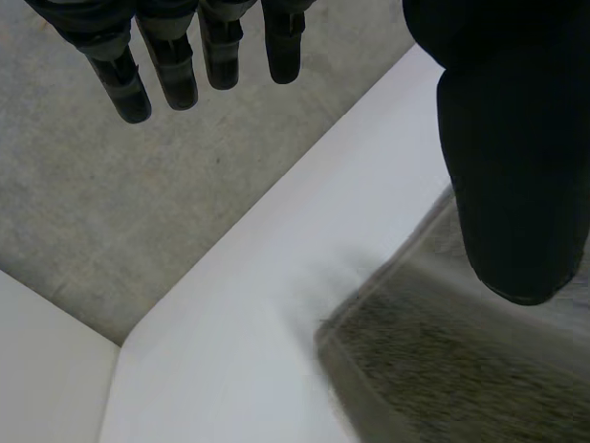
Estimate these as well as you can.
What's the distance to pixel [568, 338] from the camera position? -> I'd estimate 16.4 cm.
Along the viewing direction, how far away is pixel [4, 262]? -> About 58.9 cm.
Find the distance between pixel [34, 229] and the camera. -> Maybe 59.0 cm.
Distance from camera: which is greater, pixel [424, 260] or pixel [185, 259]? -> Pixel [185, 259] is deeper.
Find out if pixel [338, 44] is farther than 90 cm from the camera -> No.
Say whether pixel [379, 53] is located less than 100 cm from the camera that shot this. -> Yes.
